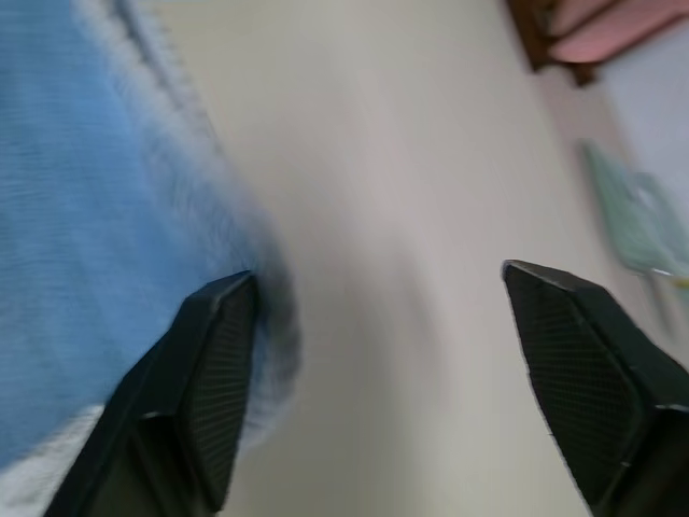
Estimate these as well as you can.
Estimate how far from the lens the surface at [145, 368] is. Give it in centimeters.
approx. 6.3 cm
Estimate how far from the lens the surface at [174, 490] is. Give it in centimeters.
approx. 6.2 cm
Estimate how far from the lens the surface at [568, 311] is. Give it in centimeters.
approx. 7.3 cm
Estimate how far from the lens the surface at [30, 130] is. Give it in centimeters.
approx. 10.0 cm
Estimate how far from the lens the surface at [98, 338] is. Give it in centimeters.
approx. 9.4 cm
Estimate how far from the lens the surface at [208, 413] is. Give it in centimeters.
approx. 6.5 cm
